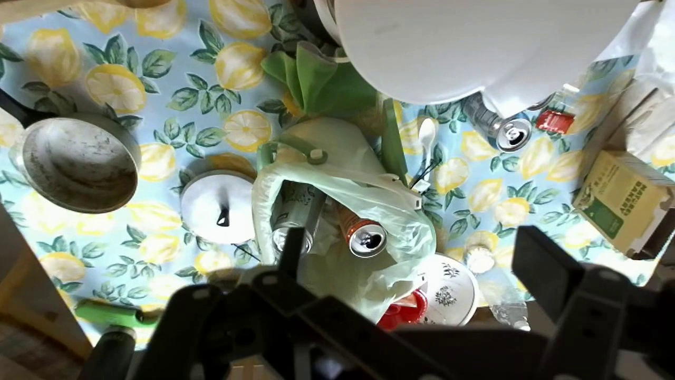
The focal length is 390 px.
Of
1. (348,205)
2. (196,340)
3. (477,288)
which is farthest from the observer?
(477,288)

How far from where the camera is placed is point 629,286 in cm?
11.1

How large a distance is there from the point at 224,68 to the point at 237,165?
163mm

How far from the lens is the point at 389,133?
0.506 meters

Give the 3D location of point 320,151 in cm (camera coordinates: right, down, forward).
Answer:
(-2.3, -4.9, 45.4)

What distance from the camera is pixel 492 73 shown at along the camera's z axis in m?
0.300

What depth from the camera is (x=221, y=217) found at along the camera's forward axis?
0.659 meters

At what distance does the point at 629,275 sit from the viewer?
3.174 ft

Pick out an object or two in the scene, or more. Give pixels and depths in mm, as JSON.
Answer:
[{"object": "pan", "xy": [79, 163], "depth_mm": 627}, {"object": "pale green bag", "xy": [416, 227], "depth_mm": 462}, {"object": "white bowl", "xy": [456, 287], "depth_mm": 850}, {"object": "silver can", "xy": [299, 208], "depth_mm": 515}, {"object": "orange-red can", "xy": [364, 235], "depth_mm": 513}]

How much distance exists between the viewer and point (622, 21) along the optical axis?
0.284 meters

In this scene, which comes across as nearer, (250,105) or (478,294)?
(250,105)

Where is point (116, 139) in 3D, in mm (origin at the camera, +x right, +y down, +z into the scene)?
(-321, -77, 556)

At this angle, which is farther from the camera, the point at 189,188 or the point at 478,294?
the point at 478,294

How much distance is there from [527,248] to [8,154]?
0.752 meters

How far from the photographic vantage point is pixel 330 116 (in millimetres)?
614

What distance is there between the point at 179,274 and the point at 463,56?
69.3 centimetres

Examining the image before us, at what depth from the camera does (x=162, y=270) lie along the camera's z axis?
0.767 m

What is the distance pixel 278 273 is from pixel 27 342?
174.4 centimetres
